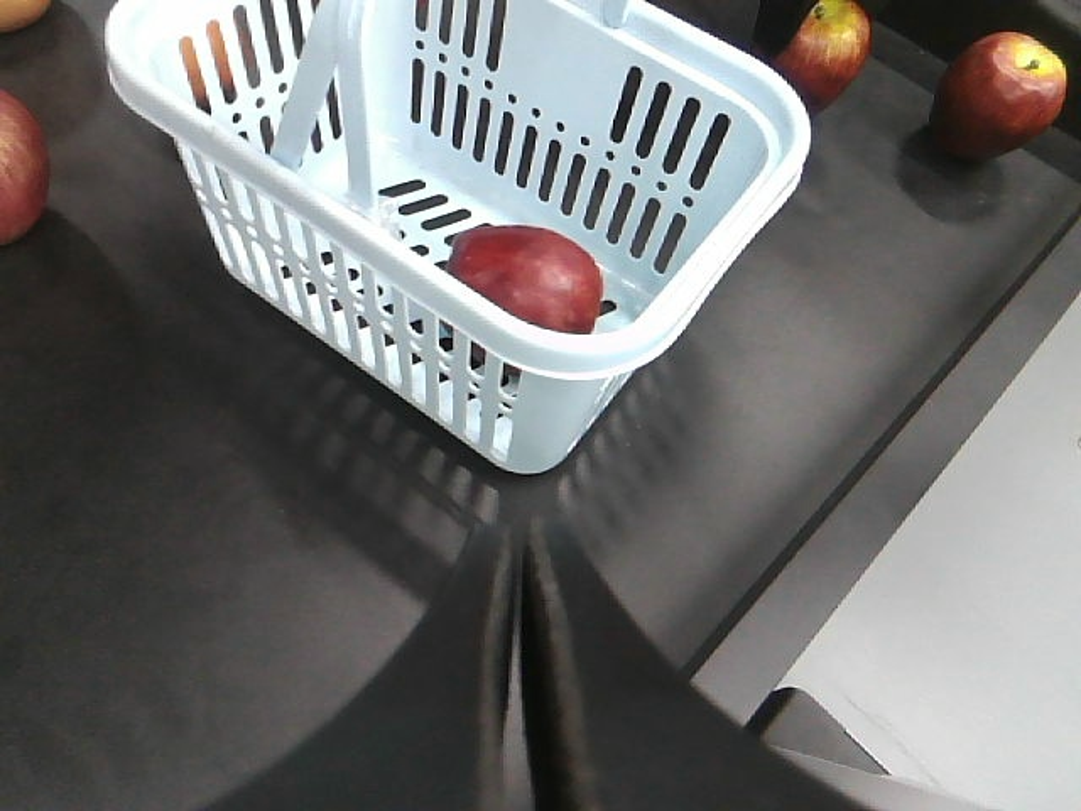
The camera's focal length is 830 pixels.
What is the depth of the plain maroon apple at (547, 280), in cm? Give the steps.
Actual size ≈ 8.1 cm
Endpoints: (458, 235), (601, 307)
Apparent size = √((601 - 458)² + (307 - 235)²) = 160 px
Depth = focal length × actual size / apparent size = 830 × 8.1 / 160 = 42.0 cm
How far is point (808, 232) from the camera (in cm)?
54.5
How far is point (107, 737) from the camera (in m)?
0.341
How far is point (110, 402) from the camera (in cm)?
42.0
